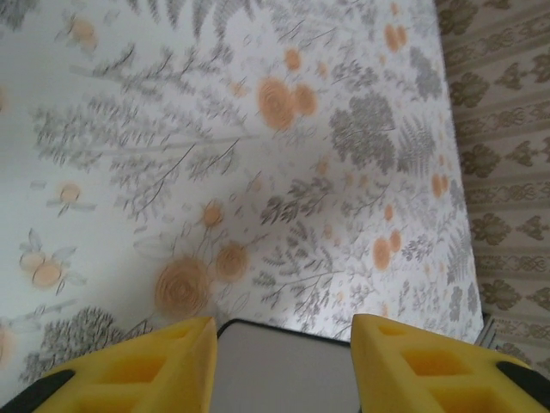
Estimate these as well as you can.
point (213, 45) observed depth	9.9 inches.
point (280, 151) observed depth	11.6 inches.
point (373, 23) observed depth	17.3 inches.
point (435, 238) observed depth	20.6 inches.
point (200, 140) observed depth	9.3 inches.
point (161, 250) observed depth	8.3 inches.
